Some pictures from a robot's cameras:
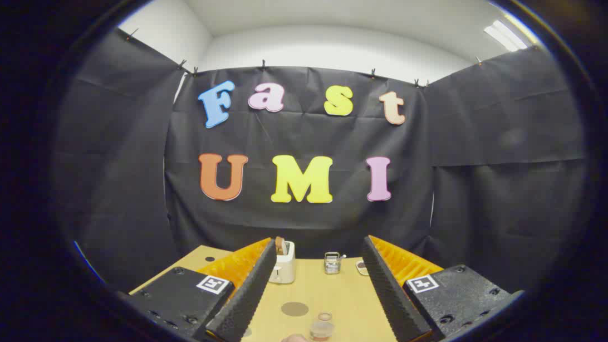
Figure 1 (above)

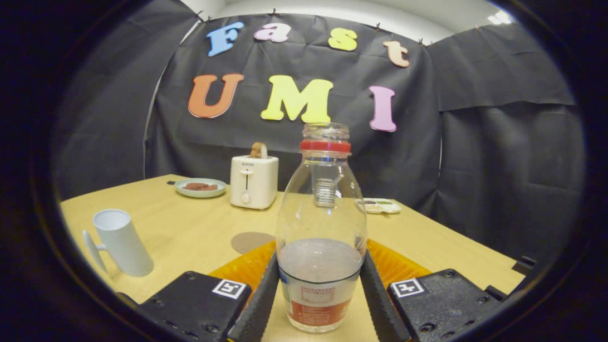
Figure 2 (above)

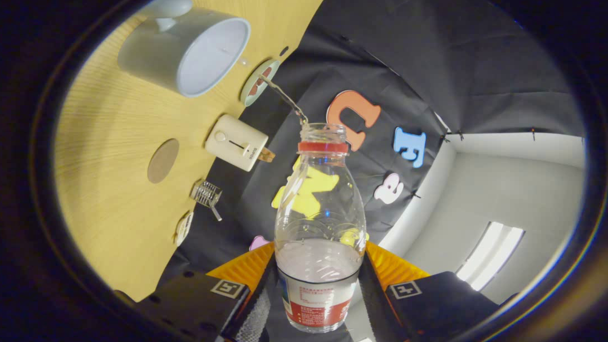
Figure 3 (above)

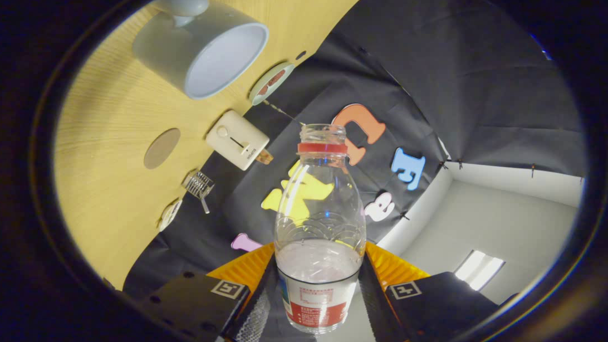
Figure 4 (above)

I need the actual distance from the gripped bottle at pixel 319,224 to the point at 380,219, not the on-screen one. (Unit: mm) 1354 mm.
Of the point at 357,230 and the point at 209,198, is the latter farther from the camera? Yes.
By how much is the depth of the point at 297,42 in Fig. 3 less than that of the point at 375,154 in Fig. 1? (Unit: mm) 481 mm.
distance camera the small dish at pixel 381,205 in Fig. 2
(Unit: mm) 572 mm.
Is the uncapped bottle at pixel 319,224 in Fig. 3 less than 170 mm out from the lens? Yes.
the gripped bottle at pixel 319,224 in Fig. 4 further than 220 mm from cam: No.
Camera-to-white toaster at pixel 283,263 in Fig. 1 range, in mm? 620 mm.
